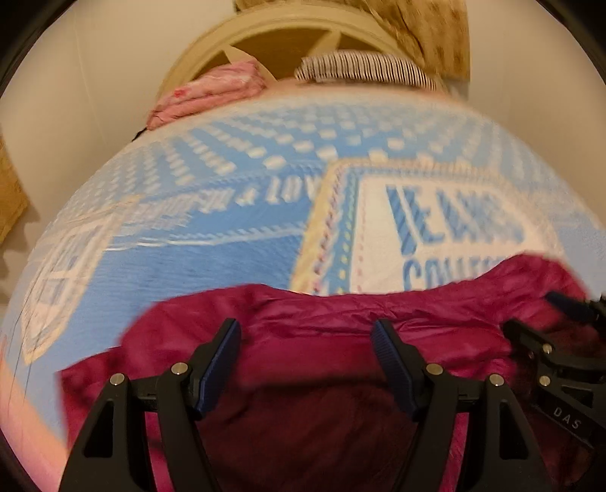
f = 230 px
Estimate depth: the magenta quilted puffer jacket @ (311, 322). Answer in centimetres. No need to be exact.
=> about 12 centimeters
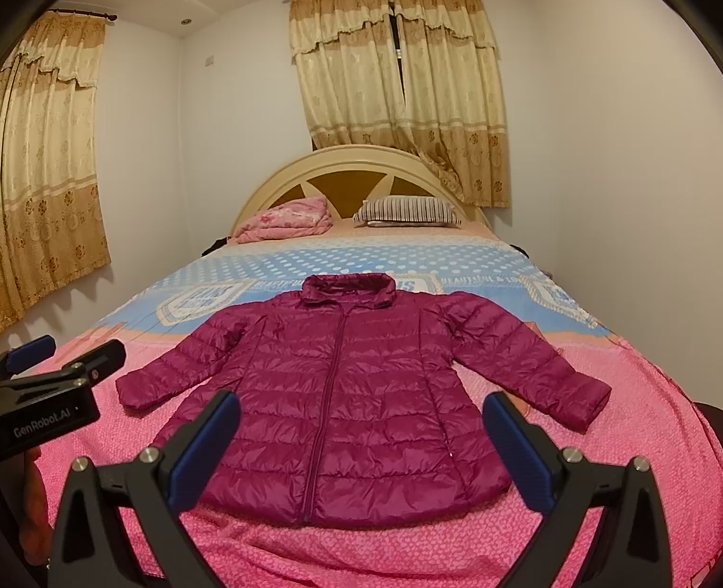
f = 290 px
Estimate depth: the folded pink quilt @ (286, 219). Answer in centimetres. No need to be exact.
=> about 160 centimeters
